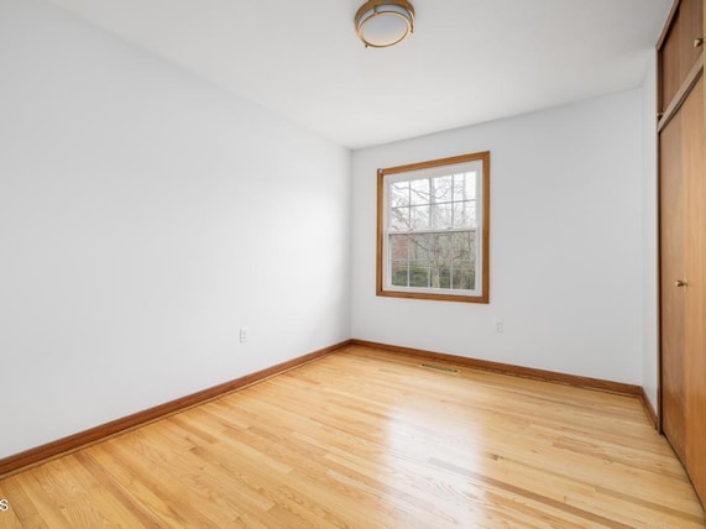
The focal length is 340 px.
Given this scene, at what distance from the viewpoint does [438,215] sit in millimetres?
4092

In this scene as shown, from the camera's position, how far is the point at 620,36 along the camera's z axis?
237 cm

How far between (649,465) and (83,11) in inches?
167

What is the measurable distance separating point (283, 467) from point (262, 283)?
1.79 metres

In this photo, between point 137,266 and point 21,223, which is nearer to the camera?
point 21,223

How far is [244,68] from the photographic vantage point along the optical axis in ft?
8.63

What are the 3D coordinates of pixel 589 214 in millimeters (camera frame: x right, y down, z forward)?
(2151, -458, 3243)

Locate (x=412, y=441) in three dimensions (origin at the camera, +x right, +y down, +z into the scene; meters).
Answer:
(0.37, 1.13, 2.19)

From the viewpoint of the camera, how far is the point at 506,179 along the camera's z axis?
3.62 meters

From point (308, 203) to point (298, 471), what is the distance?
2.76 m

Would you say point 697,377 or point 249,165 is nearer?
point 697,377

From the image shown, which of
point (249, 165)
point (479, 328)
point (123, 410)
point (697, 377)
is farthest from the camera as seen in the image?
point (479, 328)

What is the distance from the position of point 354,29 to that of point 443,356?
3.26m

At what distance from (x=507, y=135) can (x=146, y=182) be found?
11.1 ft

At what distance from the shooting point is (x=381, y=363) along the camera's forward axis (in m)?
3.82

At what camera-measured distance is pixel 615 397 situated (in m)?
2.99

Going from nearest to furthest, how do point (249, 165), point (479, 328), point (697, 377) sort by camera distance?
point (697, 377) → point (249, 165) → point (479, 328)

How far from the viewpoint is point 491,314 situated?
3.70m

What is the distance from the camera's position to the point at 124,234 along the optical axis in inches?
88.4

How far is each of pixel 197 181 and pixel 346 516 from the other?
247 centimetres

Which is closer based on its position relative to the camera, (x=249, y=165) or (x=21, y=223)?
(x=21, y=223)

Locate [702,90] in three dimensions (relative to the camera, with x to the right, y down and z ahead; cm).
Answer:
(160, -80, 165)

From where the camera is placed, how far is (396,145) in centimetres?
432
